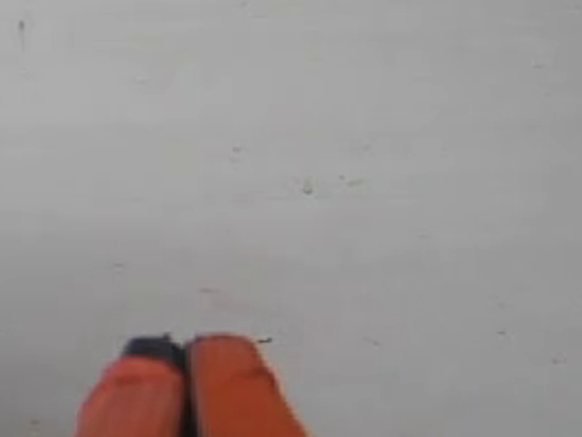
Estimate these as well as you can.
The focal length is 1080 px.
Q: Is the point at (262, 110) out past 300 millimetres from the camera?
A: yes
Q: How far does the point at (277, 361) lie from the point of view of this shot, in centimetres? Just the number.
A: 35.6
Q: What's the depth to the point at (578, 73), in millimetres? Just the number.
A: 479
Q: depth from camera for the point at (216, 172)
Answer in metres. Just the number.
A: 0.426
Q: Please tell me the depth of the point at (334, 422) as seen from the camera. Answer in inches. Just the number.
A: 13.3
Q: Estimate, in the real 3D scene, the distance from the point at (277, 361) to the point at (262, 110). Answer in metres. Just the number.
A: 0.137
